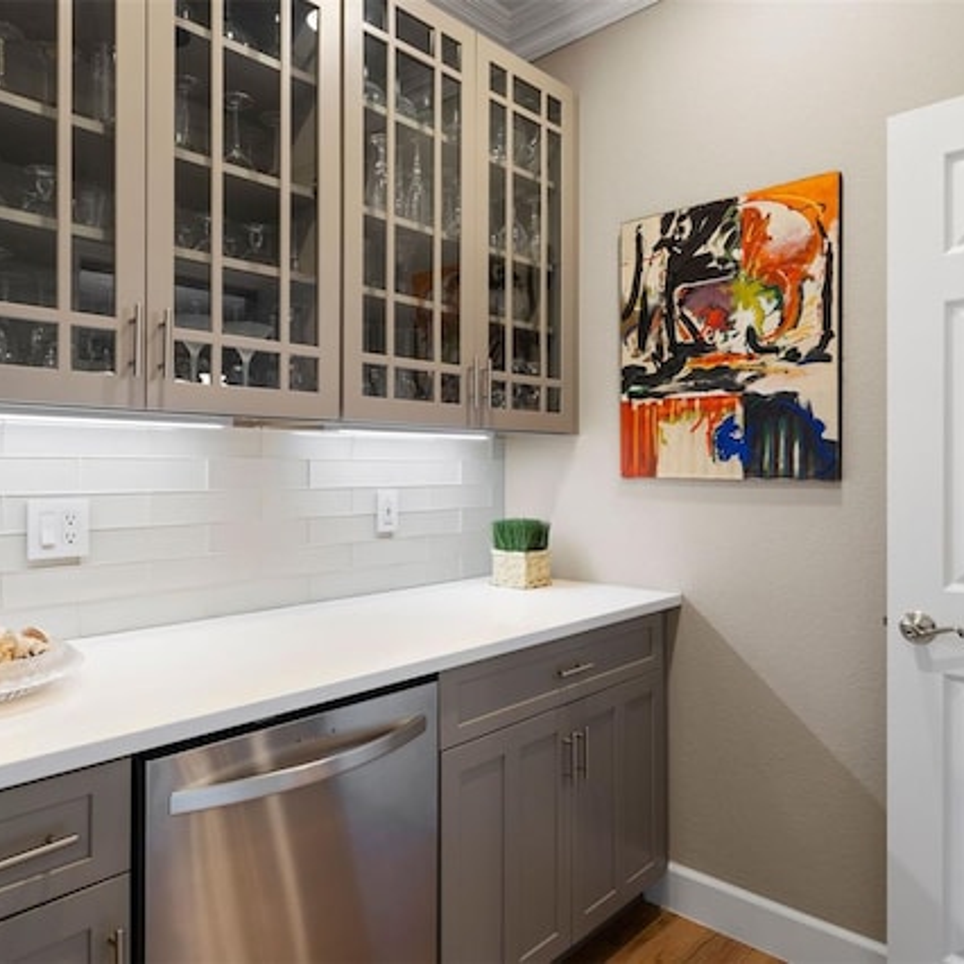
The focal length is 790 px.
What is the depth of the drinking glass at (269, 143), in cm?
166.0
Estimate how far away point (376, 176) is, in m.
1.878
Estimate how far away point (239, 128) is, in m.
1.599
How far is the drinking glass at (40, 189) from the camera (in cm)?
136.3
